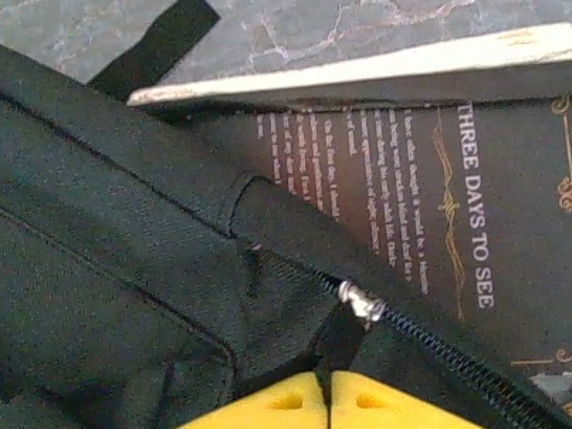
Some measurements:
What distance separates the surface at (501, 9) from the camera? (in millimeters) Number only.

246

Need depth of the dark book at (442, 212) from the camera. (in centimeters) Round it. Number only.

23

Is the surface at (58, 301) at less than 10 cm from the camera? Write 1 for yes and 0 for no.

0

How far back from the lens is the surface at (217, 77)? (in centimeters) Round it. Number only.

28

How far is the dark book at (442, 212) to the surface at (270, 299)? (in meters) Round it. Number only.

0.09

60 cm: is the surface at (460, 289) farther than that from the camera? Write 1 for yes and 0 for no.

0

